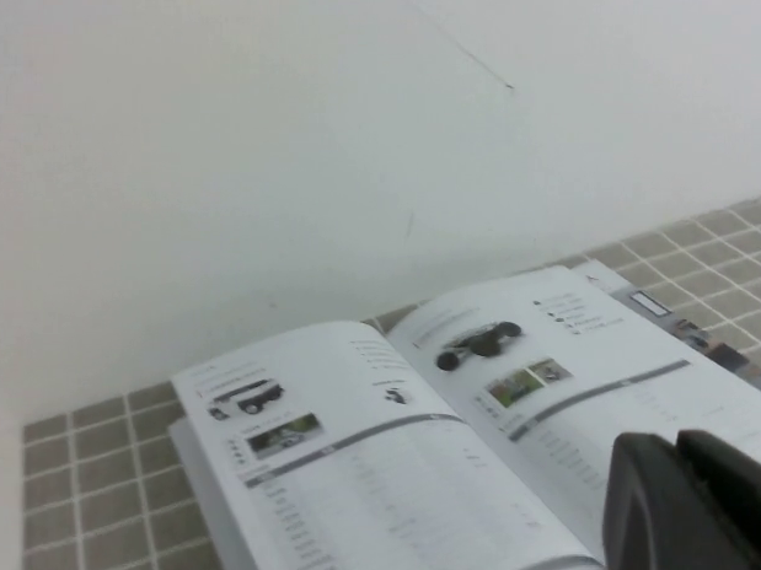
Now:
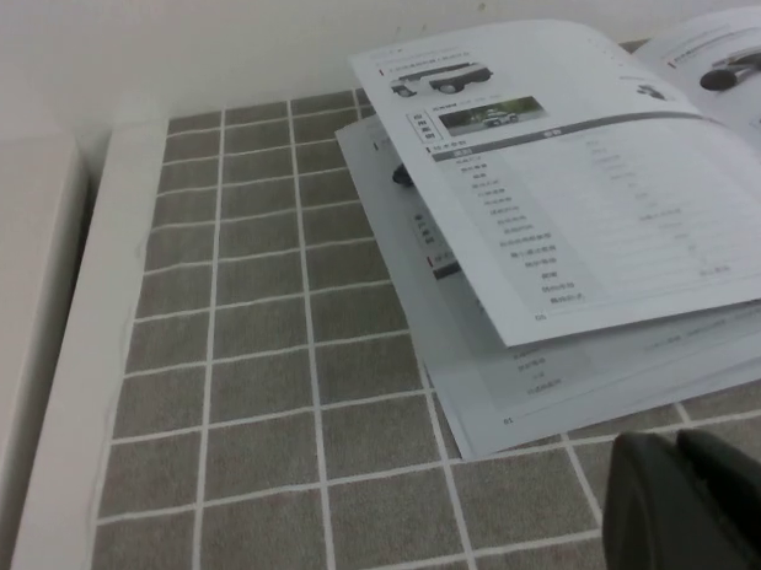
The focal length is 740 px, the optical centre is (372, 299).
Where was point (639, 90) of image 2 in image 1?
[387, 396]
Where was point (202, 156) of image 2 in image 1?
[56, 466]
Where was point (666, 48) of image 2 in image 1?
[412, 329]
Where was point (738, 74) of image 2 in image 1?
[459, 356]
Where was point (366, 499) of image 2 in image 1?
out of view
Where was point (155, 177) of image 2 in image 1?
[19, 495]
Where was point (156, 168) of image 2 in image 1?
[19, 485]
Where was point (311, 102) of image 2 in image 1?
[146, 397]
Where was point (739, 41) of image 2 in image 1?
[460, 324]
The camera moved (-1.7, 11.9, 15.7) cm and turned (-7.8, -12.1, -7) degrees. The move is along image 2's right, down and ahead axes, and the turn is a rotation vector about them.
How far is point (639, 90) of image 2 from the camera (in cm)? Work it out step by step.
In image 1: (387, 396)
Lens distortion: small
Without the rotation = (387, 396) rotated by (7.8, 12.1, 7) degrees = (539, 307)
Disparity in y = 307 - 90 = 217 px
Pixels from centre = 307 - 299 = 8 px
Depth = (focal length * move down - pixels from centre * move ahead) / disparity = (740 * 11.9 - 8 * 15.7) / 217 = (8806 - 125.6) / 217 = 8680.4 / 217 = 40.0 cm
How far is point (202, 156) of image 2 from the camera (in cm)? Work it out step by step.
In image 1: (56, 466)
Lens distortion: small
Without the rotation = (56, 466) rotated by (7.8, 12.1, 7) degrees = (221, 328)
Disparity in y = 328 - 156 = 172 px
Pixels from centre = 328 - 299 = 29 px
Depth = (focal length * move down - pixels from centre * move ahead) / disparity = (740 * 11.9 - 29 * 15.7) / 172 = (8806 - 455.3) / 172 = 8350.7 / 172 = 48.6 cm
